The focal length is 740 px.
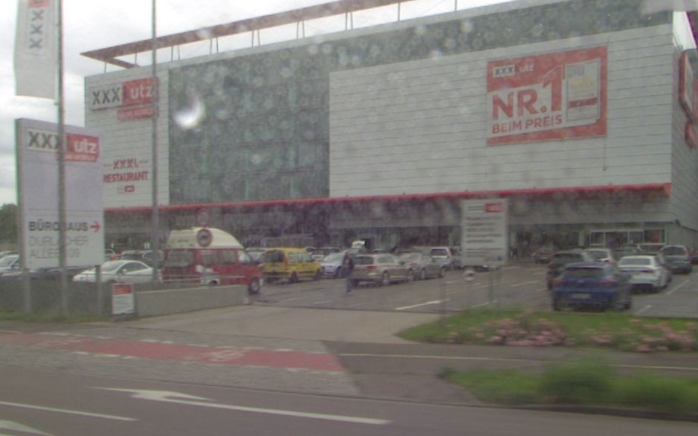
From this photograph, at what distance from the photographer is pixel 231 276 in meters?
25.5

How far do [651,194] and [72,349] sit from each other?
59.7 m

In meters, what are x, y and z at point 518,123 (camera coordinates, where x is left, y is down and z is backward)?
(-16.63, -8.84, -74.43)

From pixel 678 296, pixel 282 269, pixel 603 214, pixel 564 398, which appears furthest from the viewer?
pixel 603 214

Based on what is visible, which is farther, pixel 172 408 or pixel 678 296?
pixel 678 296

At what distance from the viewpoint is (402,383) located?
34.8 ft

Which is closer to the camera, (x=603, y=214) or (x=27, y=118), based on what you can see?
(x=27, y=118)

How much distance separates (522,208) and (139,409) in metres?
68.3

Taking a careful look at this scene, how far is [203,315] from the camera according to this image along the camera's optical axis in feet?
69.4

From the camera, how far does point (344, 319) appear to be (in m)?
20.2

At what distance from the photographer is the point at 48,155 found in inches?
863

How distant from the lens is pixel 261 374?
11.6 meters

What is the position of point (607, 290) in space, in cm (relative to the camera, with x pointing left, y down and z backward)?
(-703, 192, -2033)

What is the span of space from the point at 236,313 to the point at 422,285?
15037 millimetres

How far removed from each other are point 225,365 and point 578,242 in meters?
63.4

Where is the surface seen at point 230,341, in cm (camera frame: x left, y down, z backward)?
(258, 258, -1578)

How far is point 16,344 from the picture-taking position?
15.4 meters

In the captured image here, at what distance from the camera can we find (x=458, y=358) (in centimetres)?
1247

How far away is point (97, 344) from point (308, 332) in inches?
190

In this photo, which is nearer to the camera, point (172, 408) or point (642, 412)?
point (642, 412)

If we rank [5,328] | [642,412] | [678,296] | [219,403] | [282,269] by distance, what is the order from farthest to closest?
[282,269], [678,296], [5,328], [219,403], [642,412]

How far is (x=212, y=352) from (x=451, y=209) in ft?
213

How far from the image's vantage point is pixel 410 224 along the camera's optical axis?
261 ft
